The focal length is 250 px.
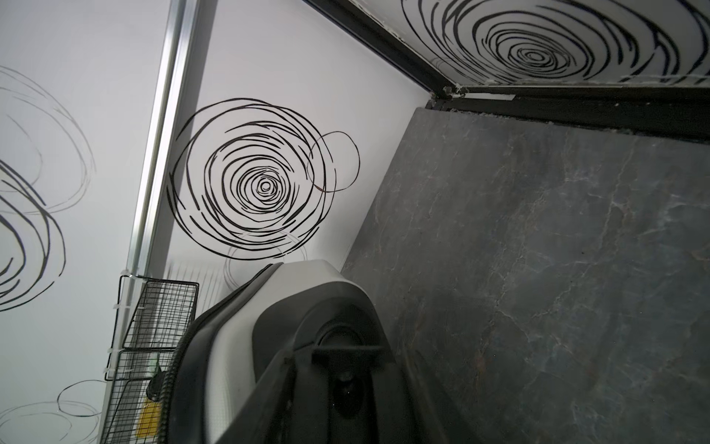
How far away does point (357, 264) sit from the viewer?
0.577 metres

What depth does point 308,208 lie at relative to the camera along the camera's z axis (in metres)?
0.550

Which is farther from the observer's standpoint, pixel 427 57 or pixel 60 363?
pixel 60 363

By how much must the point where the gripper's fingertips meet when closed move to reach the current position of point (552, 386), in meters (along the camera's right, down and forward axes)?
(0.184, 0.088, 0.128)

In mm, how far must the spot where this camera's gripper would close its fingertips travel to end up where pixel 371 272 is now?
426

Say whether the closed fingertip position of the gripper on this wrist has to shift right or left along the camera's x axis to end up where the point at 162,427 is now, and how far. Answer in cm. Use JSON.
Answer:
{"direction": "left", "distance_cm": 6.6}

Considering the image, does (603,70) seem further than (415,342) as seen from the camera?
No

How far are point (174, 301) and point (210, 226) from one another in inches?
6.65

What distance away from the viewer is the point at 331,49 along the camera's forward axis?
435mm

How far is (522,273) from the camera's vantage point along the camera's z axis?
267 millimetres

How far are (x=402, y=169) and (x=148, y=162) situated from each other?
44.5cm

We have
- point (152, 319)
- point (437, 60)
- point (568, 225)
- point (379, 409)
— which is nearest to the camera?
point (379, 409)

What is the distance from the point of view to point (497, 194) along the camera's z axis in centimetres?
31.4

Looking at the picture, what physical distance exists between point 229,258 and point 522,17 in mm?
594

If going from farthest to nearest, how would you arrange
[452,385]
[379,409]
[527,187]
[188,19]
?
[188,19]
[452,385]
[527,187]
[379,409]

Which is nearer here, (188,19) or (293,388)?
(293,388)

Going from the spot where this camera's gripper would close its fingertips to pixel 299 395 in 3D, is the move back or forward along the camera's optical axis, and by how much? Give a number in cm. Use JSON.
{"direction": "back", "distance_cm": 2.3}

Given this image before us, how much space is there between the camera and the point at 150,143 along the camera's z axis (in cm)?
38.9

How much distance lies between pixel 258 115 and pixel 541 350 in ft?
1.640

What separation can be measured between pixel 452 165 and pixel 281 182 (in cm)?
32.4

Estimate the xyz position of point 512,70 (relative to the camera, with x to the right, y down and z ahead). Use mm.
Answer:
(230, -197, 346)

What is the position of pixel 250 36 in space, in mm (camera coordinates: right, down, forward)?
(-156, -277, 397)

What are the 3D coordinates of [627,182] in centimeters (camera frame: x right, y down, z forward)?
(24.0, -3.1, 21.3)

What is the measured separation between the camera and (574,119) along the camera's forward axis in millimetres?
281

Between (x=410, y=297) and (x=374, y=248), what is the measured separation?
150mm

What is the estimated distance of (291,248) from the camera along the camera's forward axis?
0.581 metres

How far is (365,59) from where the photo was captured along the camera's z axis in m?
0.456
